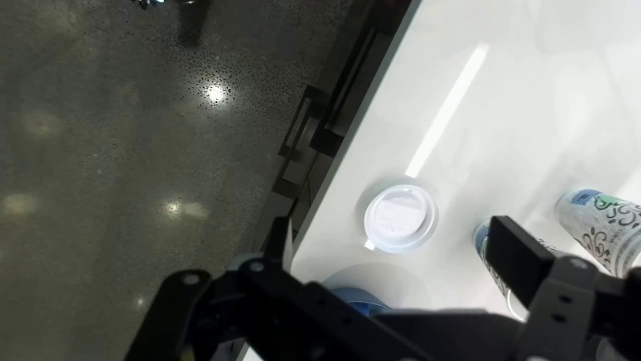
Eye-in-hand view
Figure out whether the spot at (542, 126) or the spot at (162, 215) is nearer the camera.
The spot at (542, 126)
Hey, which is nearer the camera, the spot at (205, 184) or the spot at (466, 128)?
The spot at (466, 128)
Is the camera closer to the spot at (178, 305) than to the spot at (450, 186)? Yes or no?
Yes
Camera-to-spot at (18, 165) range?
132.7 centimeters
how far apart the spot at (450, 186) and the spot at (178, 305)
41.1 centimeters
